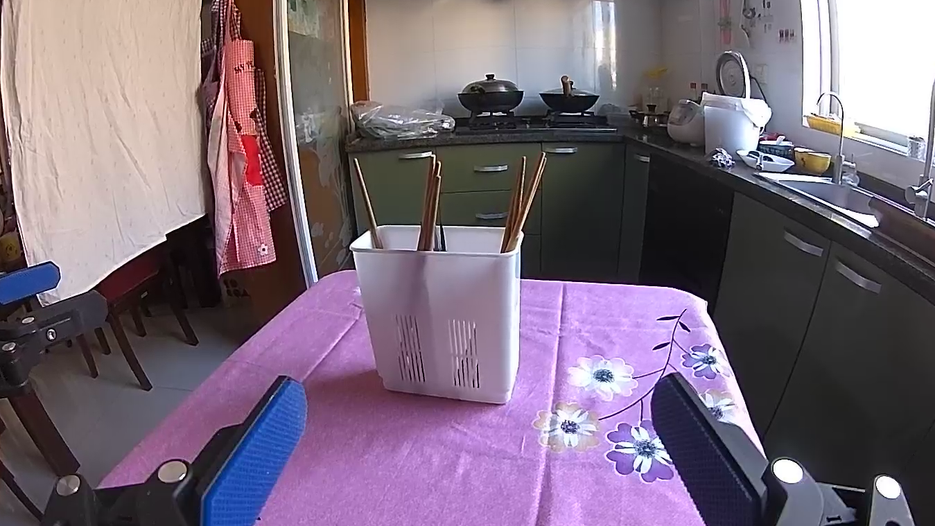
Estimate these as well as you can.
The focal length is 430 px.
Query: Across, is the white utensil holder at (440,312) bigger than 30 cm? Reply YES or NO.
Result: NO.
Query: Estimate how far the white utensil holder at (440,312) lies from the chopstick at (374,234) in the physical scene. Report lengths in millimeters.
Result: 101 mm.
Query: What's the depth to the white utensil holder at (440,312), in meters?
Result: 0.360 m.
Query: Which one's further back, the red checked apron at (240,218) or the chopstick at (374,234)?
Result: The red checked apron.
